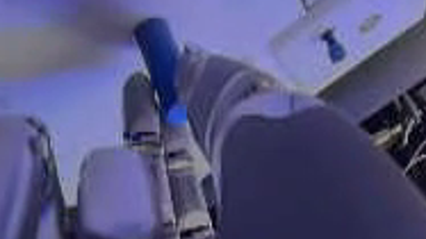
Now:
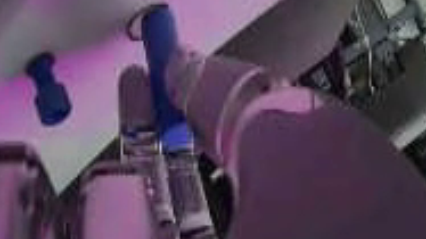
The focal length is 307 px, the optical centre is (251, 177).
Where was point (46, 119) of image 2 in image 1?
[334, 59]
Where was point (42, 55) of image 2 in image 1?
[330, 29]
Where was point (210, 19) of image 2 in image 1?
[386, 29]
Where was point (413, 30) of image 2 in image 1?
out of view
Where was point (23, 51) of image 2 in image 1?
[326, 25]
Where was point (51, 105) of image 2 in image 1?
[337, 53]
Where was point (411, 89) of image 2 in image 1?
out of view
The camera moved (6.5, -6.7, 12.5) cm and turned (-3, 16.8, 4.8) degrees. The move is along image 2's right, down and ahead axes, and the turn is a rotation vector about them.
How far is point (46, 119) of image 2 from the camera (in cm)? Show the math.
Same point in image 1: (334, 59)
Lens distortion: too large to triangulate
Depth by eye ≈ 9.6 cm
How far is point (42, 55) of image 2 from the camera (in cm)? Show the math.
Same point in image 1: (330, 29)
Lens distortion: too large to triangulate
Depth by eye ≈ 9.5 cm
